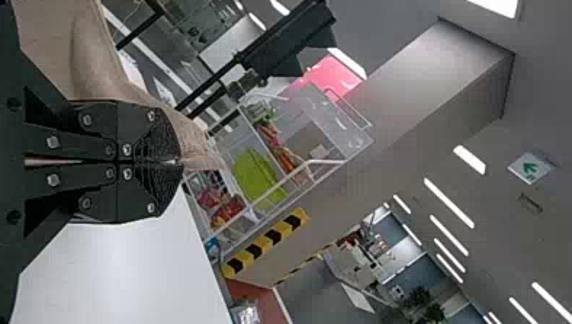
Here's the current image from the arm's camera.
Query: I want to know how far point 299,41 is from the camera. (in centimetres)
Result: 236.1
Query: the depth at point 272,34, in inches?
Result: 92.0
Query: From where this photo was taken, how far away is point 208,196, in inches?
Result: 75.7
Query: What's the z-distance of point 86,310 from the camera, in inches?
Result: 13.3
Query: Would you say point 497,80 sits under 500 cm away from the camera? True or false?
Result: True
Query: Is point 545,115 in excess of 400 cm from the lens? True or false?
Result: False
